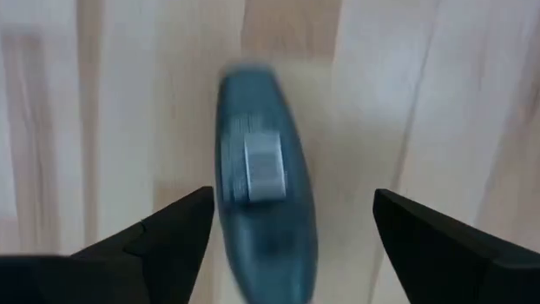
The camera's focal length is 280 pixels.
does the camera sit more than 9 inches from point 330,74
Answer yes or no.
no

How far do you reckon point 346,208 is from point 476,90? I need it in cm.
8.5 centimeters

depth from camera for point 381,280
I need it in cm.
16.2 centimeters

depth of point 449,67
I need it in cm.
13.2 centimeters

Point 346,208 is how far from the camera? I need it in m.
0.154 meters

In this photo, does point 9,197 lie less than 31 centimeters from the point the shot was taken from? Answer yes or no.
yes

